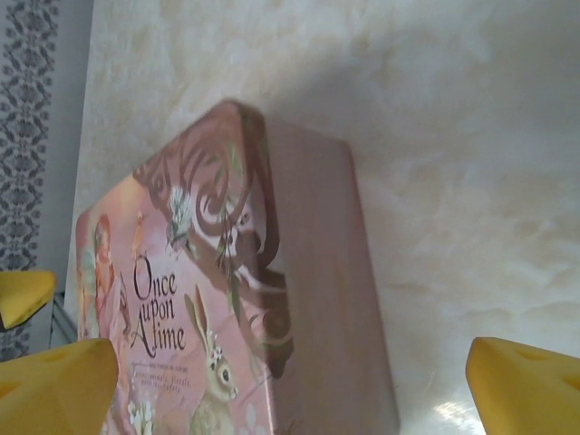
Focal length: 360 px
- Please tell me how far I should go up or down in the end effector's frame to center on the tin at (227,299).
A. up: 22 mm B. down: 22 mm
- B
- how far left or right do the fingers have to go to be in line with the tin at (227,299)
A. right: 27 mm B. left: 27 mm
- B
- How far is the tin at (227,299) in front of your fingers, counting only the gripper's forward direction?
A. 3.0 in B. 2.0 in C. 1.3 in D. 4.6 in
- B
